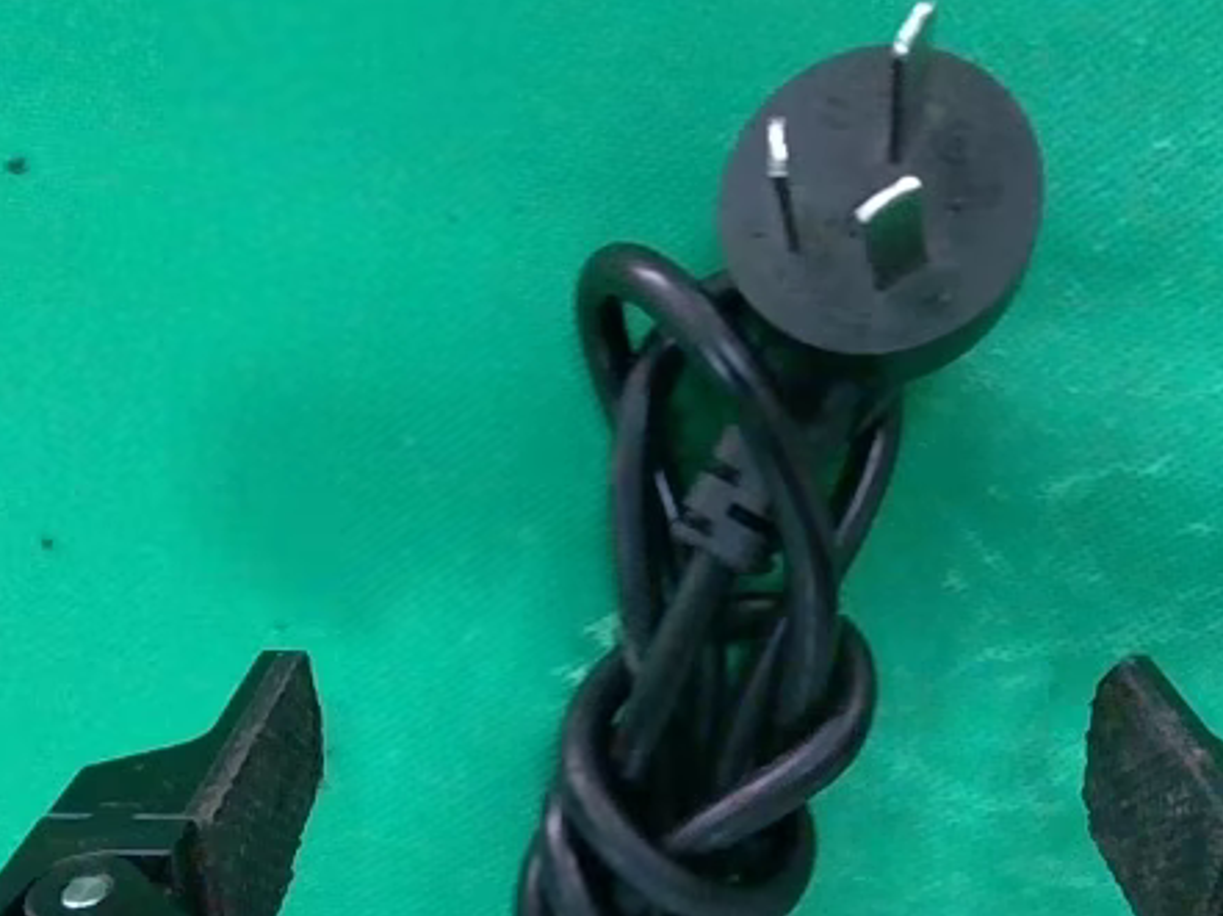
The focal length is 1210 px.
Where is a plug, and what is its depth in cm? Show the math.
Pixel: (884, 167)
Endpoints: (758, 316), (1014, 100)
Span in the image = √((1014 - 758)² + (316 - 100)²) = 335 px
Physical span ≈ 3.7 cm
Distance = focal length · physical span / span in the image = 1210 · 3.7 / 335 = 13.4 cm
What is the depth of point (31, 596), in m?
0.20
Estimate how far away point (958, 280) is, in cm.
13.7
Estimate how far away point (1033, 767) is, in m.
0.19
